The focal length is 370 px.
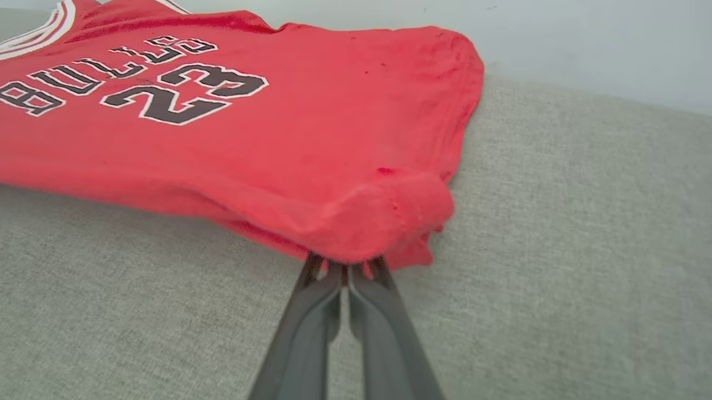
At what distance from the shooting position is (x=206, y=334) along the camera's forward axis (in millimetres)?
147

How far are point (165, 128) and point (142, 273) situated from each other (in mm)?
86

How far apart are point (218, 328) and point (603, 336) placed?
0.161 metres

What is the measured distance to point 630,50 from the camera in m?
0.380

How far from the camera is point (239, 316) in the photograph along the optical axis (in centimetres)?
15.2

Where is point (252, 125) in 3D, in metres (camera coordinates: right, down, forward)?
(-0.062, -0.045, 0.217)

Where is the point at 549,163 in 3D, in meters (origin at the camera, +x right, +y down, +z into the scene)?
(0.113, -0.021, 0.217)

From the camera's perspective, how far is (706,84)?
381mm

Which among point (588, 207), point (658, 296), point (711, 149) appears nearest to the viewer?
point (658, 296)

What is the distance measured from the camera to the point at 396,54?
0.296m

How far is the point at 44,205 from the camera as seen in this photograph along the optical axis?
0.616ft

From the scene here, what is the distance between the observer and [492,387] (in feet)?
0.454

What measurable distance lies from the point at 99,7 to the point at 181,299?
372 mm

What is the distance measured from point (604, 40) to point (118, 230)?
463mm

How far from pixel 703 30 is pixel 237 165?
0.445 meters

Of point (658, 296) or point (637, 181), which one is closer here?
point (658, 296)

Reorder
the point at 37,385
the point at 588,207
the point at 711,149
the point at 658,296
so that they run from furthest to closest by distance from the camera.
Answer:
the point at 711,149 > the point at 588,207 > the point at 658,296 > the point at 37,385

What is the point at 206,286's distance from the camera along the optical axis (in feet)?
0.527

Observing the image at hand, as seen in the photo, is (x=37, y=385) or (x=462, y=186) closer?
(x=37, y=385)

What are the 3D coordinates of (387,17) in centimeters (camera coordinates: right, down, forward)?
(3.6, -21.2, 42.9)

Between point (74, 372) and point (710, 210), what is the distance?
1.048 ft

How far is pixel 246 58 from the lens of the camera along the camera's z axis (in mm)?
292

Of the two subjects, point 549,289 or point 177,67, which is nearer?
point 549,289
